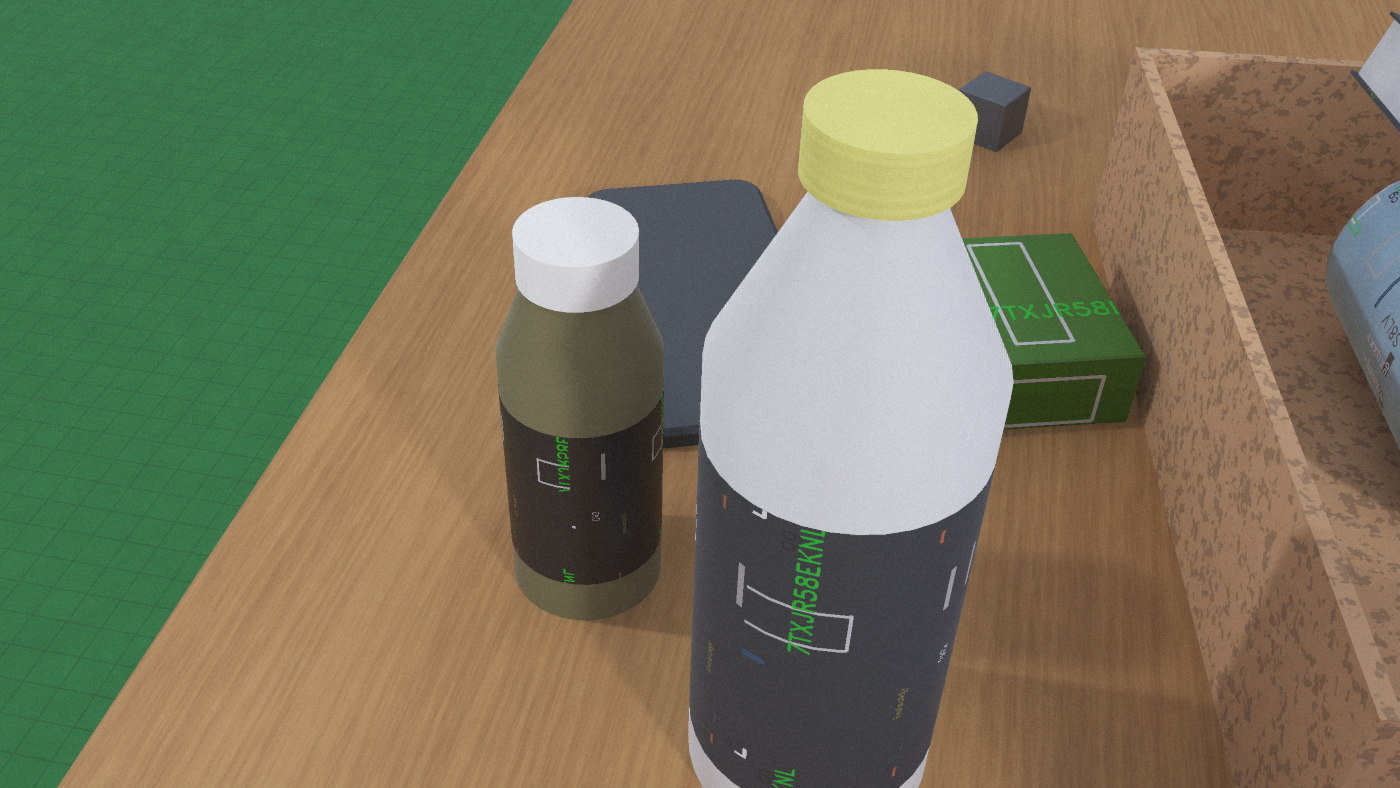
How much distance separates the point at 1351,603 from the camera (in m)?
0.293

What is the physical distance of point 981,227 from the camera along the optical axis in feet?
1.769

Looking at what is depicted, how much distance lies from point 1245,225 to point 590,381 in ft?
1.077

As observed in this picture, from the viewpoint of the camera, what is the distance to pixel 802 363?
24.4 cm

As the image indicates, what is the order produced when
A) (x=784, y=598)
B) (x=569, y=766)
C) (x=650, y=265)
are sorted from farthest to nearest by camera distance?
(x=650, y=265)
(x=569, y=766)
(x=784, y=598)

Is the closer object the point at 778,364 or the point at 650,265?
the point at 778,364

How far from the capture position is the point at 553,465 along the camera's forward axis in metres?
0.342

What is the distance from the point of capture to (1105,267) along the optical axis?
51.7 cm

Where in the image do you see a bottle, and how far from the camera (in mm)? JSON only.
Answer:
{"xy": [582, 412], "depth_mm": 329}

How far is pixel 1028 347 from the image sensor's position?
43.3cm

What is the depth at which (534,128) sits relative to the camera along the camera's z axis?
58.9 centimetres

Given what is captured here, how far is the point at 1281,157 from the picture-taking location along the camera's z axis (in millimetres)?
516

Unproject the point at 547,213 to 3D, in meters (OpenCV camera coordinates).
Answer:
(-0.037, -0.044, 0.326)

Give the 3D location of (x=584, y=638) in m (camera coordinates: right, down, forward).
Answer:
(-0.032, 0.068, 0.374)

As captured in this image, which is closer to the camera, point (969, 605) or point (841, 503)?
point (841, 503)

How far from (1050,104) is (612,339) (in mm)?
367

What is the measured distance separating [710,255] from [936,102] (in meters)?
0.271

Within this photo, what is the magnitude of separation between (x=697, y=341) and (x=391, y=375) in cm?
10.5
